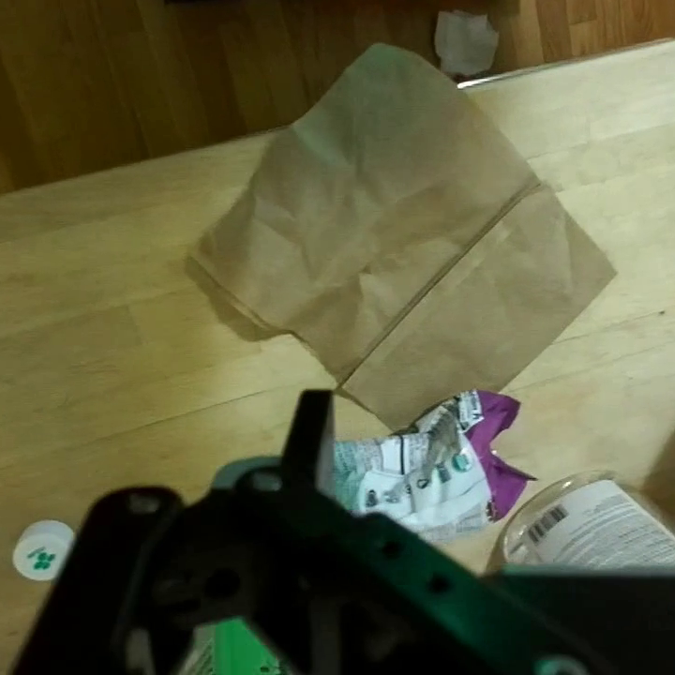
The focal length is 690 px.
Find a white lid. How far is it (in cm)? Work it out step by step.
Location: (45, 542)
Opposite edges: (29, 579), (53, 521)
Size in pixels = sqrt((53 - 29)**2 + (579 - 521)**2) = 63 px
Real size ~ 3.3 cm
Distance = focal length * real size / size in pixels = 690 * 3.3 / 63 = 36.1 cm
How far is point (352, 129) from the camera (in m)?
0.361
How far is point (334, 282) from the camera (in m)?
0.367
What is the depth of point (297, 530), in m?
0.100
